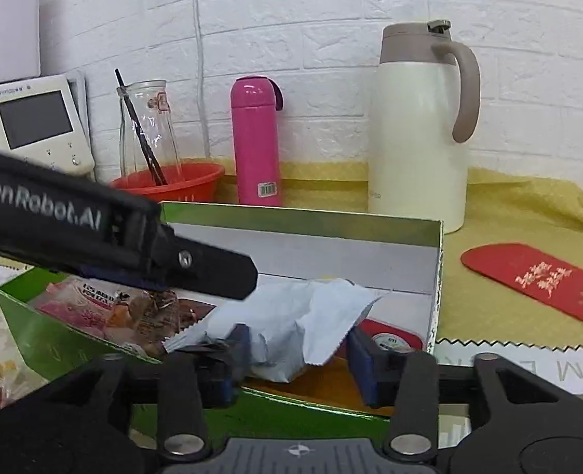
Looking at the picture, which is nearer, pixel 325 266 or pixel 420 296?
pixel 420 296

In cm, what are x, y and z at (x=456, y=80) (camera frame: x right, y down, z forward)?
(19.2, -18.4, 39.8)

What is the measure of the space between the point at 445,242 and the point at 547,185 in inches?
8.14

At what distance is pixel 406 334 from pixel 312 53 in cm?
44.6

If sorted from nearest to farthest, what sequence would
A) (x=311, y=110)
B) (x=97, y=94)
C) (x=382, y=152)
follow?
(x=382, y=152) < (x=311, y=110) < (x=97, y=94)

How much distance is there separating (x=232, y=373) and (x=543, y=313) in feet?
0.932

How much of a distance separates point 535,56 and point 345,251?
411 millimetres

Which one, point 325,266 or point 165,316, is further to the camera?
point 325,266

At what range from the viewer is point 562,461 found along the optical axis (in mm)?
40

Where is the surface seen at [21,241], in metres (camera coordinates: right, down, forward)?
(-0.064, 0.001, 0.075)

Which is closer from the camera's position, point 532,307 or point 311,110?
point 532,307

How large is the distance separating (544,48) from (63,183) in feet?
1.922

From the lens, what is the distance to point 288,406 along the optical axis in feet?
0.421

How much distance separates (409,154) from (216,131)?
1.126 feet

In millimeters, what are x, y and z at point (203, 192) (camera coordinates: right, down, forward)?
(-125, -63, 541)

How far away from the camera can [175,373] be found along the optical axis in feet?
0.274

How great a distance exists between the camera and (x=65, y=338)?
180 mm

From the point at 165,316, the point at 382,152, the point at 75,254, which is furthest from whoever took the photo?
the point at 382,152

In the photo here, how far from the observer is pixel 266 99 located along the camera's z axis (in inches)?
19.88

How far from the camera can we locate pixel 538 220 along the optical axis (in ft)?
1.528

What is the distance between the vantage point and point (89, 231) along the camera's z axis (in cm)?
8.5

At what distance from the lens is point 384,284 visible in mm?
322

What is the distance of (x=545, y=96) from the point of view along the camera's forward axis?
0.439m
